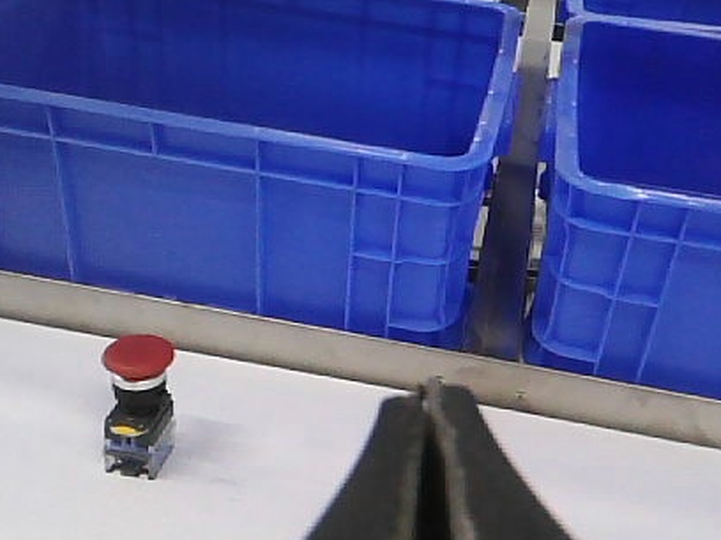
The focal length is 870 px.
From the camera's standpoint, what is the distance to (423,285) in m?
0.581

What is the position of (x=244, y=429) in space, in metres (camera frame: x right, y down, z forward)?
(-0.073, 0.101, 0.564)

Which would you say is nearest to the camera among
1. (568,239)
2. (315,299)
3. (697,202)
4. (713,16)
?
(697,202)

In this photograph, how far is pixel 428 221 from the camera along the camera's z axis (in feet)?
1.797

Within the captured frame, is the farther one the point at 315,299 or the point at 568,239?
the point at 315,299

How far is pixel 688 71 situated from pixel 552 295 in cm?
30.4

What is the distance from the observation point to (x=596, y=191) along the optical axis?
501mm

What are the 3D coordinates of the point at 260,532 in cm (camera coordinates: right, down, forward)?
(-5.4, 14.2, 48.8)

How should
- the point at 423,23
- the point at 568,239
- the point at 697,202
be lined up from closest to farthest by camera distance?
the point at 697,202, the point at 568,239, the point at 423,23

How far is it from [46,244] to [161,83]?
28.6 centimetres

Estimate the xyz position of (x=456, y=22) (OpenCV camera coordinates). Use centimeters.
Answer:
(8.7, -22.4, 77.0)

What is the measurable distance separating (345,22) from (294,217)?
297 mm

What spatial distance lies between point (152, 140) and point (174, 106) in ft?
1.098

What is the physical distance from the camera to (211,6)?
0.818 m

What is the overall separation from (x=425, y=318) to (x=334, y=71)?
32.4 centimetres

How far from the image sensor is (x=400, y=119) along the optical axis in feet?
2.734

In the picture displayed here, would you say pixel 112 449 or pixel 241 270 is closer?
pixel 112 449

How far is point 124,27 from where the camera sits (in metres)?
0.847

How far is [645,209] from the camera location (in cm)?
50.3

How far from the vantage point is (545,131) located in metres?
0.609

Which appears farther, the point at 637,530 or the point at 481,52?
the point at 481,52

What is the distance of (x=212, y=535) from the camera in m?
0.485

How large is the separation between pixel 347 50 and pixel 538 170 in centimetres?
21.3
